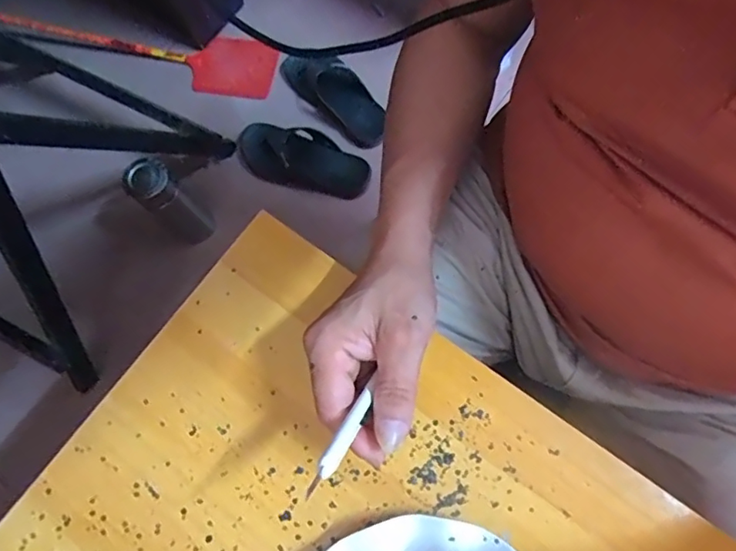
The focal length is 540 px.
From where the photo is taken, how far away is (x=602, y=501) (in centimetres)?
34.7

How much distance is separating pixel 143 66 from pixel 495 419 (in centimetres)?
99.0

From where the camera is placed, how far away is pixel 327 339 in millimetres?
309

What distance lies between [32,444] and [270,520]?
0.676 m

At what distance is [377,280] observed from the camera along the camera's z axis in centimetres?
32.4

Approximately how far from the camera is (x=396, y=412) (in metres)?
0.300

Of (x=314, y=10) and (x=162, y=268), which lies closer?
(x=162, y=268)

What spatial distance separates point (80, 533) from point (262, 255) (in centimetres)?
22.1

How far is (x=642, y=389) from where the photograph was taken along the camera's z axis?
41.4 cm

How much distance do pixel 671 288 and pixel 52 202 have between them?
1.013m

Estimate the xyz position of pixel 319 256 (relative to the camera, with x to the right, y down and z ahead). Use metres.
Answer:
(-0.036, -0.014, 0.403)

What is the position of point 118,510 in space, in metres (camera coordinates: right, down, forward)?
(-0.167, 0.158, 0.369)

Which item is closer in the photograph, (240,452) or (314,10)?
(240,452)

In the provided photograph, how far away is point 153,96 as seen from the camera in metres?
1.018

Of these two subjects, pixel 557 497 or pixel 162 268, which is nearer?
pixel 557 497

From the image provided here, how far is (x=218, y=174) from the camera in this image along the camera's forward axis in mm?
999

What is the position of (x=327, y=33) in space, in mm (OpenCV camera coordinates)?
(-81, -495, 1099)

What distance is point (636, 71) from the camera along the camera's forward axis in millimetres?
262

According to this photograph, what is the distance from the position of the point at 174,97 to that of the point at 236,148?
158 mm

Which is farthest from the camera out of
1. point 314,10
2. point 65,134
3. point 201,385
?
point 314,10

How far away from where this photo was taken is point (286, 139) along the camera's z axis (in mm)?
958

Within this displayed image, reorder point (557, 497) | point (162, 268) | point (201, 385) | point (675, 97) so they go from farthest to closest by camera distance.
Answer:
point (162, 268) > point (201, 385) > point (557, 497) > point (675, 97)

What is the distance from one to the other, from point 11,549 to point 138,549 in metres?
0.084
